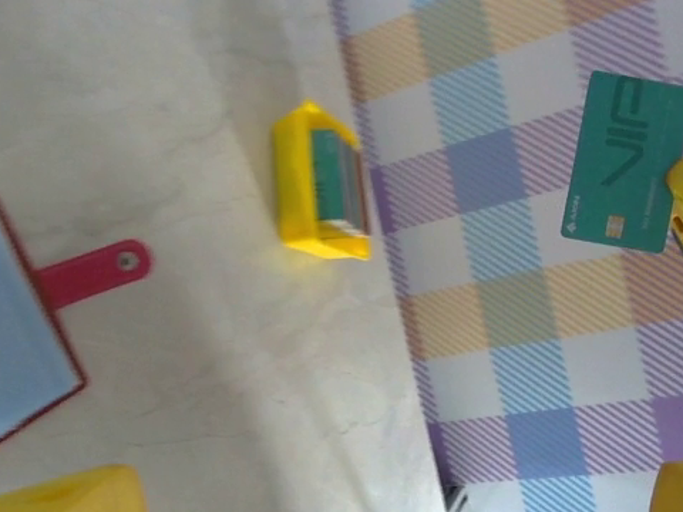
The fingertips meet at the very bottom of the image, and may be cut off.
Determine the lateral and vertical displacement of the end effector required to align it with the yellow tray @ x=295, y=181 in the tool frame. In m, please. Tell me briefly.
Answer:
Go 0.080 m to the left and 0.055 m down.
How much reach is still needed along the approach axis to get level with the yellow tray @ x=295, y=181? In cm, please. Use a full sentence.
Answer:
The remaining forward travel before the fingers are even with the yellow tray @ x=295, y=181 is 38.6 cm.
